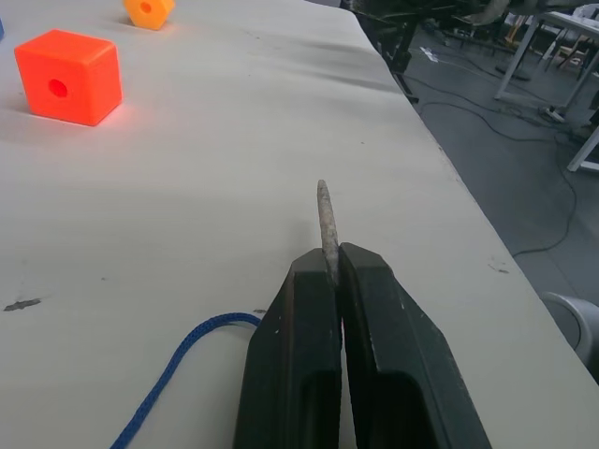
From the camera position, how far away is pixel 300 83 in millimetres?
262

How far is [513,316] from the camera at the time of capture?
0.410ft

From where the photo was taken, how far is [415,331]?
66 millimetres

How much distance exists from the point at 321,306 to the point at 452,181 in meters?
0.148

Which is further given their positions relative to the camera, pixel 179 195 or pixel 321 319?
pixel 179 195

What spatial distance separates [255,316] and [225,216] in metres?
0.045

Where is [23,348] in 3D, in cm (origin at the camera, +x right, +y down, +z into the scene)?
(-6.5, 3.0, 8.6)

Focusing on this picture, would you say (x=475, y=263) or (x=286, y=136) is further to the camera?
(x=286, y=136)

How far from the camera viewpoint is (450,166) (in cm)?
20.4

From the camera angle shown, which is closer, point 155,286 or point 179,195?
point 155,286

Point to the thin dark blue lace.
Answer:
[168, 371]

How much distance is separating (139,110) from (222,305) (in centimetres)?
12.6

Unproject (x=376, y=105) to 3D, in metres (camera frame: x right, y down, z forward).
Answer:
(0.054, -0.082, 0.256)

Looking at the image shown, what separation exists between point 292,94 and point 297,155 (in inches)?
3.19

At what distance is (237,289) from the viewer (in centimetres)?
11.1

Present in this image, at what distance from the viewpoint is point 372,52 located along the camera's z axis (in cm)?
36.6

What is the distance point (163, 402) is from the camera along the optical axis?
0.271 ft

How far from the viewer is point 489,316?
12.3 cm
